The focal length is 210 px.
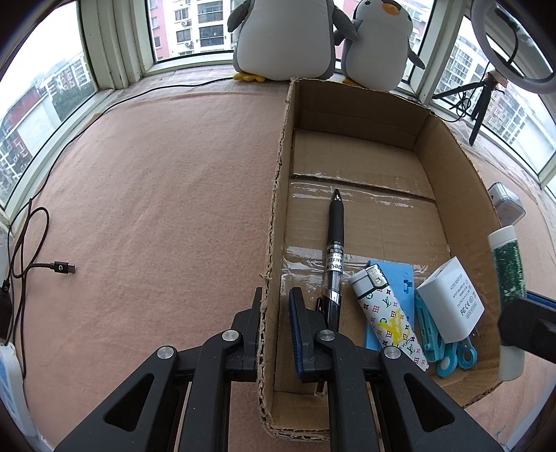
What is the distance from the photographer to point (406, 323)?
0.105 metres

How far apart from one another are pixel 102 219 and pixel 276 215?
0.578ft

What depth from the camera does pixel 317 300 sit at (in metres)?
0.130

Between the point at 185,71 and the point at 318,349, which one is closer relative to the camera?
the point at 318,349

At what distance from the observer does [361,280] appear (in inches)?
4.71

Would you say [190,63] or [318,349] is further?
[190,63]

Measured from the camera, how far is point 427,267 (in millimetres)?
145

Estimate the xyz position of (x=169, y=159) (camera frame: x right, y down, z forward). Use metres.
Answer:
(-0.114, -0.080, 0.192)

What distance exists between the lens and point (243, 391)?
0.105m

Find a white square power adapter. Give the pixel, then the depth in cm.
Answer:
(451, 304), 9.1 cm

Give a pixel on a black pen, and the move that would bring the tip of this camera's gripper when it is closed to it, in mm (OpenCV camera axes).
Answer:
[335, 254], offset (36, -23, 4)

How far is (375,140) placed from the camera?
21.5 cm

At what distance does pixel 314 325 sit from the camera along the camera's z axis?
3.52 inches

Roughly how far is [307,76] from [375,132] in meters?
0.185

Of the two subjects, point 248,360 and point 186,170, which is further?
point 186,170

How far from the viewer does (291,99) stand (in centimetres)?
15.2

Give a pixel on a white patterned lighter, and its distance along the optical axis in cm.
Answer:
(385, 318), 10.7 cm

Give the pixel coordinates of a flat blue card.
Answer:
[399, 282]

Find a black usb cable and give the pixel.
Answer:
(52,268)

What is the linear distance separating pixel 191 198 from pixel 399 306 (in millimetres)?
174

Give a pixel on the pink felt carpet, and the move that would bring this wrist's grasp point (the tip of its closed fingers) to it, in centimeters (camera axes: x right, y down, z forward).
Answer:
[156,195], offset (-11.0, -7.2, 3.8)

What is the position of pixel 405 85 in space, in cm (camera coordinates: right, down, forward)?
(30.4, -36.2, 35.3)

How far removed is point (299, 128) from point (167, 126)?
16.8 cm
